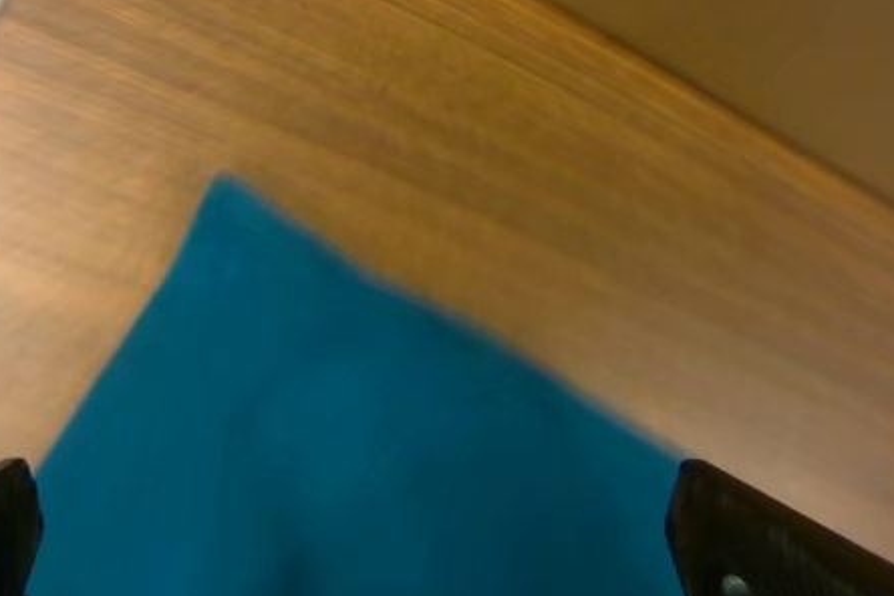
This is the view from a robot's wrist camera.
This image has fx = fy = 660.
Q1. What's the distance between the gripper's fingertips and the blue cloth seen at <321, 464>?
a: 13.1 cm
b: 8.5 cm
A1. a

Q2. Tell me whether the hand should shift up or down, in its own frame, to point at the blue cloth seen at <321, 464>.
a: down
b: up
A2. a

